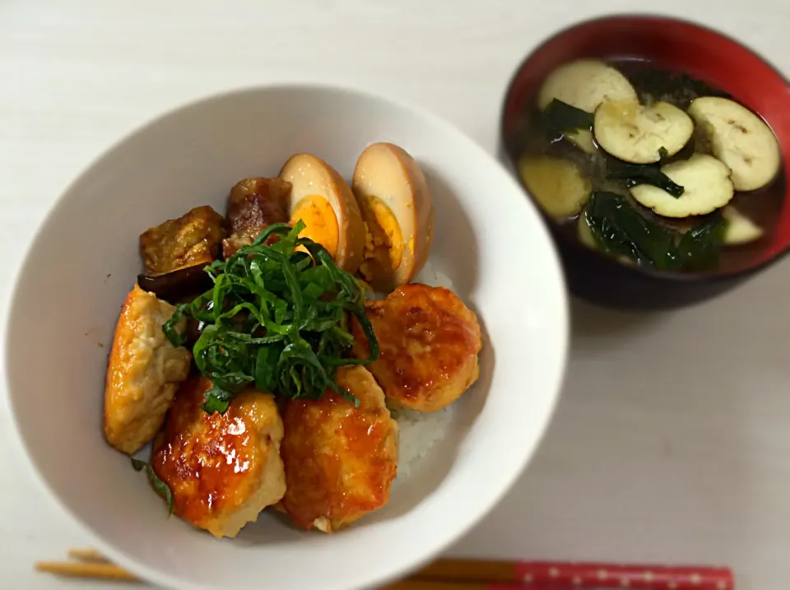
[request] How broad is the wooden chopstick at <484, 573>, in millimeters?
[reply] Around 7 mm.
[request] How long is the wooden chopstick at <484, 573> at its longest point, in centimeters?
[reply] Around 20.6 cm.
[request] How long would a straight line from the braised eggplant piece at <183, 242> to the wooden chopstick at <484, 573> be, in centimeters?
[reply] Around 13.7 cm.
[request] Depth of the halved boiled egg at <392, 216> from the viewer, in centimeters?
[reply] Around 27.7 cm.
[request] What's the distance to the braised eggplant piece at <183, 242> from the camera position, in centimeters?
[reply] Around 27.2 cm.
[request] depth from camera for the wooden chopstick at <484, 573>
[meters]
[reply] Around 0.258 m.
